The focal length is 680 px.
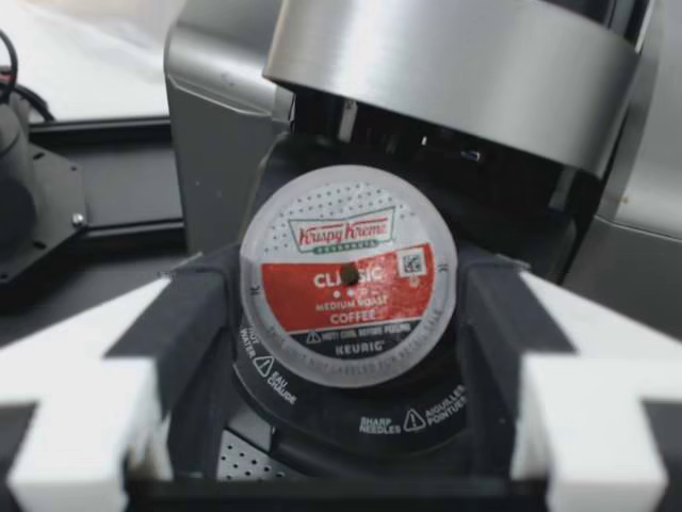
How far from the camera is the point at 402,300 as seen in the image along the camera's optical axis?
11.6 cm

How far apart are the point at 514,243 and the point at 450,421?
55 mm

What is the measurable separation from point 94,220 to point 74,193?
0.089ft

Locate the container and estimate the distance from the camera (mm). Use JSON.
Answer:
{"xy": [357, 416], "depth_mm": 185}

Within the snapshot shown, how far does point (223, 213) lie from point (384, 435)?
14.9cm

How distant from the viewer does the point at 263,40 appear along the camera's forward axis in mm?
251

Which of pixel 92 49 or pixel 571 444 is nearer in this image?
pixel 571 444

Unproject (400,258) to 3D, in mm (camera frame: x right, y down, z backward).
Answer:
(11, -1, -116)

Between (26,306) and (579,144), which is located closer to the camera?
(579,144)

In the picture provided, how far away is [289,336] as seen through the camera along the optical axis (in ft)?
0.392

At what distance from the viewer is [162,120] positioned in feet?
2.148

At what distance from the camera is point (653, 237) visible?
23.6cm

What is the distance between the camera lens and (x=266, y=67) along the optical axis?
0.582ft

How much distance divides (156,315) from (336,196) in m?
0.044

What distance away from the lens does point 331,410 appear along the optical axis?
0.611 feet

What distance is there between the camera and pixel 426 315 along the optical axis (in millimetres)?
116

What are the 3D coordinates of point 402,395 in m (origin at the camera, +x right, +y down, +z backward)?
(0.018, 0.035, -0.185)

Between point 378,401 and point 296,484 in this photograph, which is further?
point 378,401
